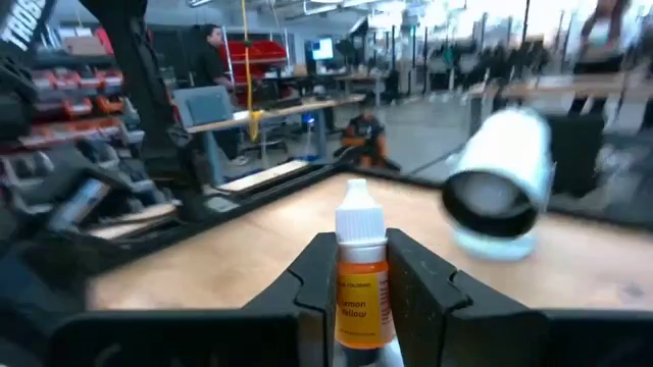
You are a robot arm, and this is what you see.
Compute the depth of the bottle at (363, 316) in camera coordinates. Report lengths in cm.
9.4 centimetres
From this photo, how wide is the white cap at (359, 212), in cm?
1.4 centimetres
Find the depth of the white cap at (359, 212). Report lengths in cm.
9.9 centimetres
